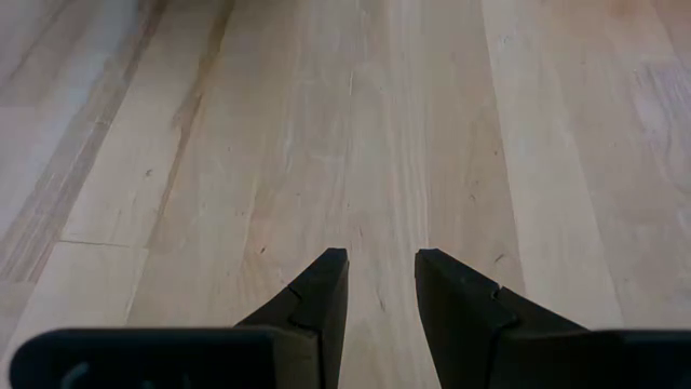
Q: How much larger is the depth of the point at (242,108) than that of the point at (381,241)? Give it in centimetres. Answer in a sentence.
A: The point at (242,108) sits deeper in the scene than the point at (381,241), by 3.4 centimeters.
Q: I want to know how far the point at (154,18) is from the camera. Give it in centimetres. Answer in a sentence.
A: From the look of it, the point at (154,18) is 24.7 centimeters from the camera.
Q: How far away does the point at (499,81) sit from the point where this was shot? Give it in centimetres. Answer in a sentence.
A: The distance between the lens and the point at (499,81) is 23.6 centimeters.
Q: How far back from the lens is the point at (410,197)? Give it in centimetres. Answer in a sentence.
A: The depth of the point at (410,197) is 19.3 centimeters.
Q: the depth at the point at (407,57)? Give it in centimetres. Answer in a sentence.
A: The point at (407,57) sits 24.2 centimeters from the camera.
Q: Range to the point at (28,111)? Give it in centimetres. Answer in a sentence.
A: The depth at the point at (28,111) is 20.5 centimeters.
